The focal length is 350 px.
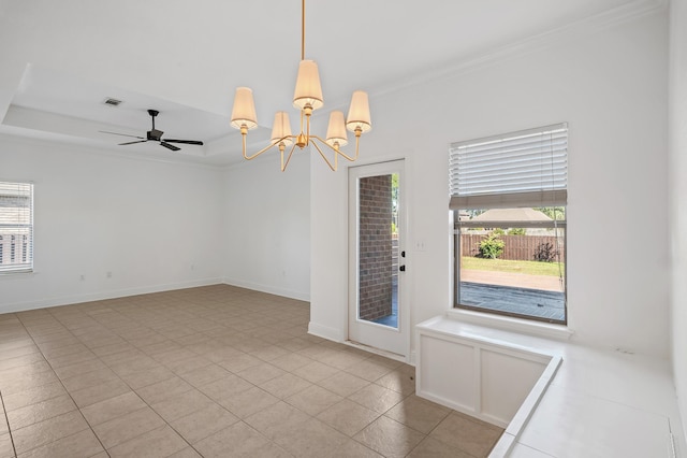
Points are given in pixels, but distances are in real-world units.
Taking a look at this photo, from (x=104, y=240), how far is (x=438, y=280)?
6.54 m

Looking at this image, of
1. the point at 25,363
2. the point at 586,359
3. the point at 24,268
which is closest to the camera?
the point at 586,359

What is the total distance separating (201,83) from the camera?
3568 mm

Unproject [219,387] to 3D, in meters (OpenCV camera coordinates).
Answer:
(-1.08, 1.38, 3.09)

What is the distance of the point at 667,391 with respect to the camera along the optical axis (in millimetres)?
1827

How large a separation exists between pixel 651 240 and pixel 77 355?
17.5 feet

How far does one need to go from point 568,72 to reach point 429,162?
1250mm

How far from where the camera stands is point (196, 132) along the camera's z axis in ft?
21.0

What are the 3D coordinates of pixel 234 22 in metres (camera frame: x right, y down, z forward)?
(-0.79, -1.49, 2.56)

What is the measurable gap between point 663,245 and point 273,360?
11.1 ft

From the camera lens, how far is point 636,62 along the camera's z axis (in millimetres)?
2389

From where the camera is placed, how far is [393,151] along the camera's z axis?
12.1 feet

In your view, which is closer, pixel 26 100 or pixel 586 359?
pixel 586 359

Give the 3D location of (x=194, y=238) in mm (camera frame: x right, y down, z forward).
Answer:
(-3434, 211, 8172)

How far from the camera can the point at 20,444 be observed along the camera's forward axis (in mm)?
2285

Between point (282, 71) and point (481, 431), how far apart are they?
3385mm

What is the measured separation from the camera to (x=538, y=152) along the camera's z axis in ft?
9.18

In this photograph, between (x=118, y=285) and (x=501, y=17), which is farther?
(x=118, y=285)

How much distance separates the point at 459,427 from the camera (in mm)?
2488

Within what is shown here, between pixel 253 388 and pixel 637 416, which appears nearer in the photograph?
pixel 637 416

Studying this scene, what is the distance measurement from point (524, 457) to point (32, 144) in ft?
25.9

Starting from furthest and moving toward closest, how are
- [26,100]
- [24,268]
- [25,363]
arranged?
[24,268] > [26,100] > [25,363]

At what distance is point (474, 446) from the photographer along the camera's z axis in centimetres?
227
